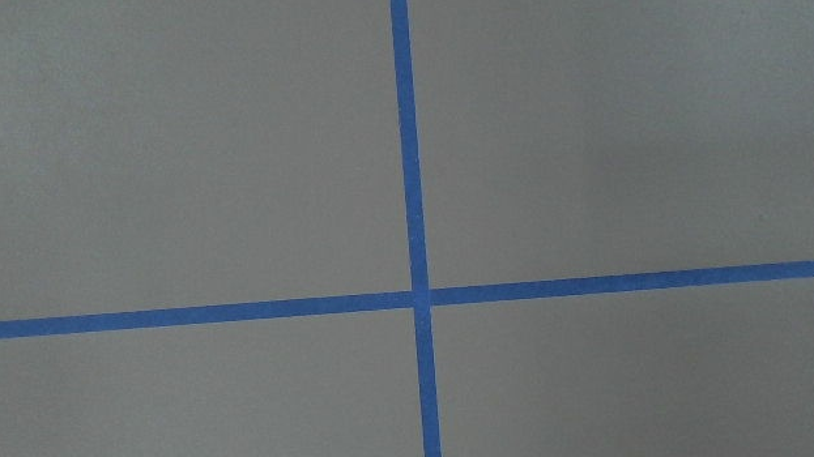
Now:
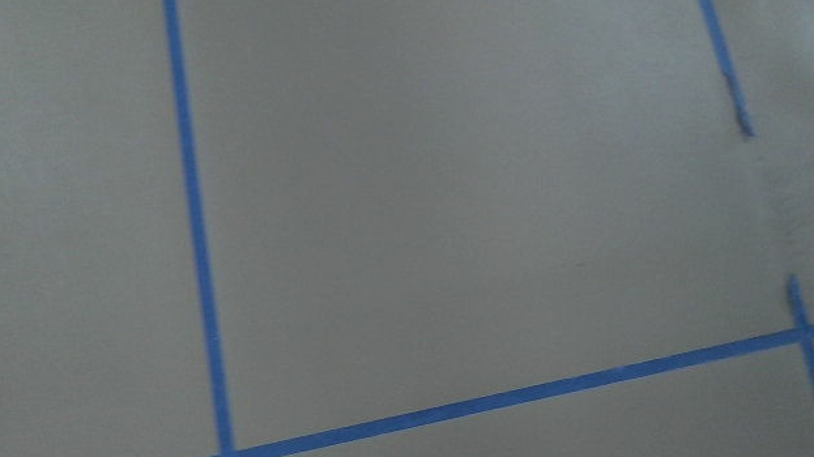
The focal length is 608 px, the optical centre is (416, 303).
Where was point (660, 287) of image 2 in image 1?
out of view
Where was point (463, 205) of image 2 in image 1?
[682, 43]
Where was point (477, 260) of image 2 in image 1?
[688, 112]
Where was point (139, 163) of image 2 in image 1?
out of view
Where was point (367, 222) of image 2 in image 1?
[566, 46]
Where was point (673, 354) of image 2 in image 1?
out of view
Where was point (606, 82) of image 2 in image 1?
out of view
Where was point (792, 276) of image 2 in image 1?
out of view
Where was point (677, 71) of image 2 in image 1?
out of view
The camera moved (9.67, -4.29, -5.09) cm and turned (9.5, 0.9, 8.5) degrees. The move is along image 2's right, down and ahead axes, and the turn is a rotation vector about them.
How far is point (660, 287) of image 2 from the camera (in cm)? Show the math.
Same point in image 1: out of view, so can't triangulate
Depth ≈ 42.3 cm
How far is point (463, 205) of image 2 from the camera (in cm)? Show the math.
Same point in image 1: (682, 43)
Lens distortion: small
Corrected for the turn = (682, 43) rotated by (-9.5, -0.9, -8.5) degrees = (624, 124)
Shift in x = 624 - 463 = 161 px
Pixels from centre = 624 - 416 = 208 px
Depth = (focal length × move right - pixels from centre × move ahead) / shift = (608 × 9.67 - 208 × (-5.09)) / 161 = (5879.36 - (-1058.72)) / 161 = 6938.08 / 161 = 43.1 cm
